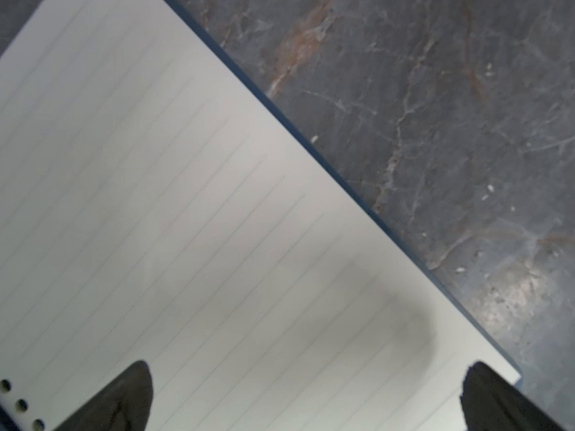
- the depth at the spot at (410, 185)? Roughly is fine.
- 0.11 meters.
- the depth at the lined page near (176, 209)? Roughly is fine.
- 0.12 meters.
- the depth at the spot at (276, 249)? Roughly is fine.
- 0.12 meters.
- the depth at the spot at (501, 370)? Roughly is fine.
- 0.11 meters.
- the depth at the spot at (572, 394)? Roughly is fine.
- 0.11 meters.
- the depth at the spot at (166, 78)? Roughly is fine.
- 0.12 meters.
